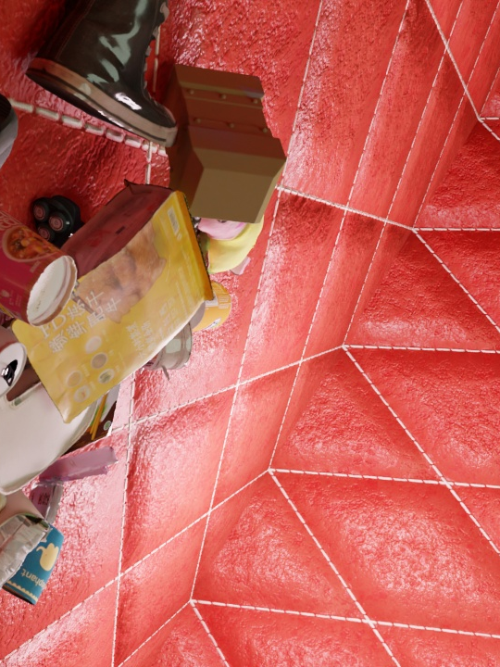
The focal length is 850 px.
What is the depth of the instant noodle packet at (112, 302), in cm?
88.6
